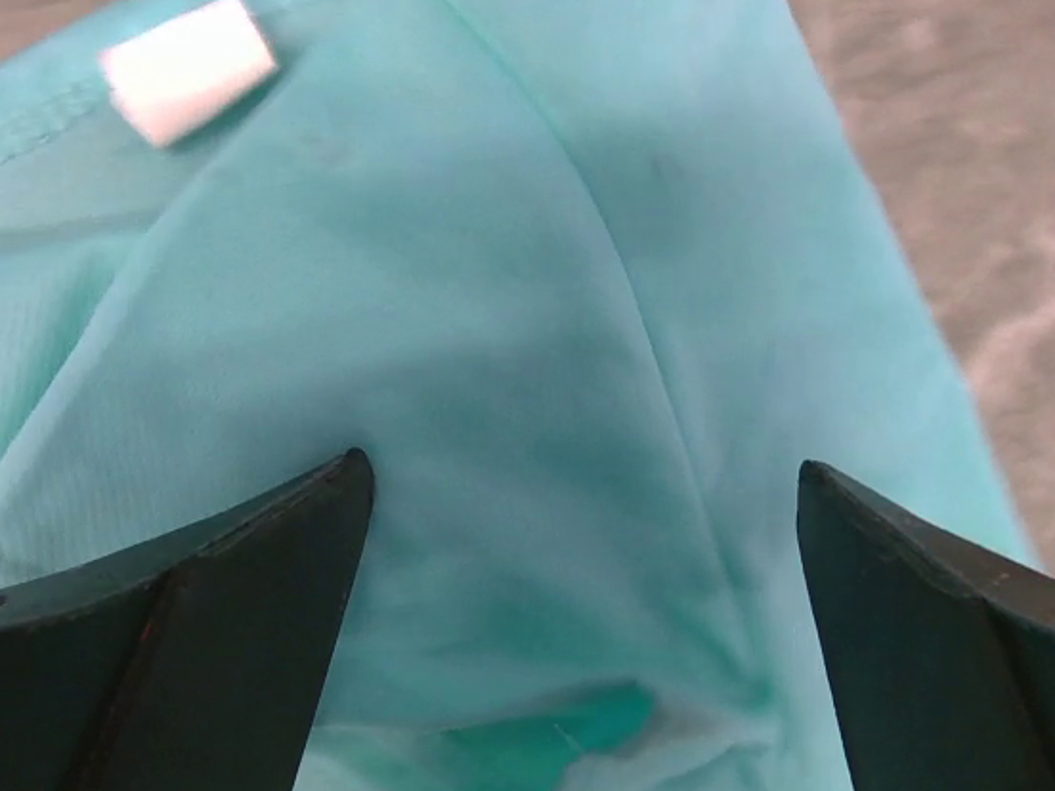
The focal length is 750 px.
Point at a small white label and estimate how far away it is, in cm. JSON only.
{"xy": [172, 79], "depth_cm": 13.2}
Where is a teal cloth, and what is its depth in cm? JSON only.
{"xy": [541, 241], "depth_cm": 16.3}
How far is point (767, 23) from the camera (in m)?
0.185
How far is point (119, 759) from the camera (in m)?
0.075
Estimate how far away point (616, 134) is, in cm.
17.0
